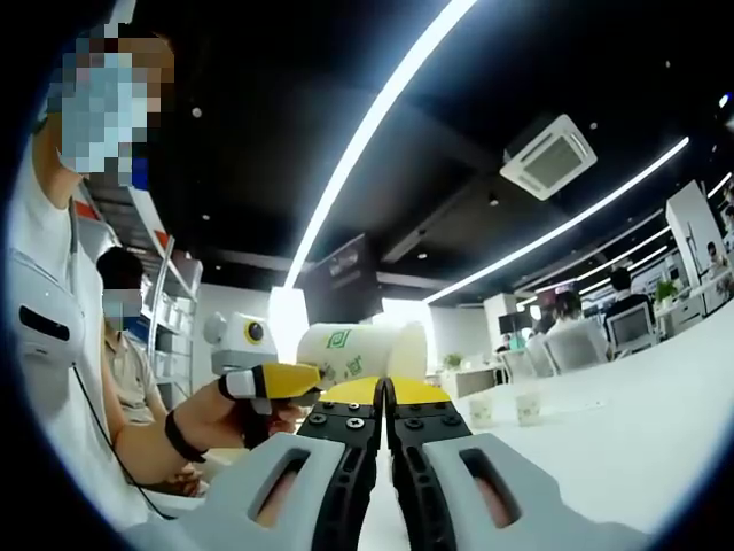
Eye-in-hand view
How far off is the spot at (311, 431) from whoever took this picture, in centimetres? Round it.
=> I'd estimate 8 cm.
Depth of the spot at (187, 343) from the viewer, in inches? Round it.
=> Roughly 106 in from the viewpoint.
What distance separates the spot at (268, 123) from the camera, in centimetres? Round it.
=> Its depth is about 195 cm.
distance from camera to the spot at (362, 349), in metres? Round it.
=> The depth is 0.15 m.
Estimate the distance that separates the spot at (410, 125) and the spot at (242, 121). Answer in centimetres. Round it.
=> Around 175 cm.
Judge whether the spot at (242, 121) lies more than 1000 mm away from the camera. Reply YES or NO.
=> YES
